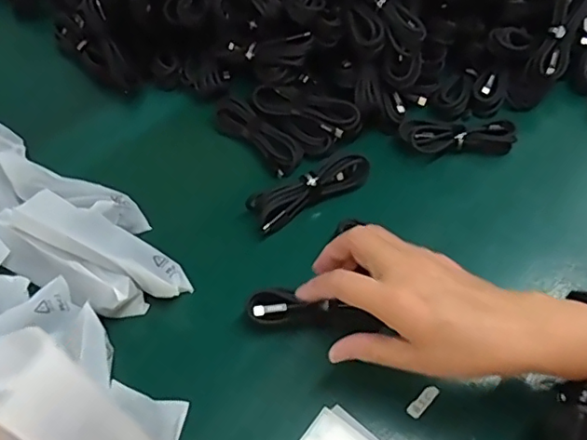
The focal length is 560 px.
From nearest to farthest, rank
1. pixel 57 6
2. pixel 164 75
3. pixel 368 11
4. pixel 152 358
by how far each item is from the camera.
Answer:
pixel 152 358 → pixel 368 11 → pixel 164 75 → pixel 57 6

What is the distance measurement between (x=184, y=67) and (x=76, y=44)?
0.450 ft

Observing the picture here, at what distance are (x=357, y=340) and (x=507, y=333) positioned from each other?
3.67 inches

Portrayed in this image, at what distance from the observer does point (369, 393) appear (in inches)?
18.50

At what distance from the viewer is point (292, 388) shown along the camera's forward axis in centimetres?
47.7

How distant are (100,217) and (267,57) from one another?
23.6cm

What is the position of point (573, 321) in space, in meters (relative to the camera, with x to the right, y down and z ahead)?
(0.171, 0.063, 0.344)

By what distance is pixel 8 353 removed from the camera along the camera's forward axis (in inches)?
9.77

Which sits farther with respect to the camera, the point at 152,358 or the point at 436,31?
the point at 436,31

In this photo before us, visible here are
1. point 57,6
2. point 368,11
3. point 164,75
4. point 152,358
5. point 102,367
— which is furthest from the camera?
point 57,6

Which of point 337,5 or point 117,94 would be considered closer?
point 337,5

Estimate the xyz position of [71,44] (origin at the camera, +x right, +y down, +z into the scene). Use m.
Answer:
(-0.260, -0.205, 0.652)

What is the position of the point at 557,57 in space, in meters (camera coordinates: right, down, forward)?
(0.267, -0.164, 0.580)

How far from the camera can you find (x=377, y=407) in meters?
0.467

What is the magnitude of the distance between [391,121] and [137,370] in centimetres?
33.9

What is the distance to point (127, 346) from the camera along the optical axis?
462 millimetres

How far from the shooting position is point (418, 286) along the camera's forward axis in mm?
347

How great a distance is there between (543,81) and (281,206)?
1.040 feet

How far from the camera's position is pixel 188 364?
1.551ft

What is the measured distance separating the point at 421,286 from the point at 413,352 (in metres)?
0.042

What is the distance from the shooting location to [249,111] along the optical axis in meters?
0.571

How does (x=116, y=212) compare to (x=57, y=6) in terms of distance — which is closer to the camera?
(x=116, y=212)

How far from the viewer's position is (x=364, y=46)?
553 mm
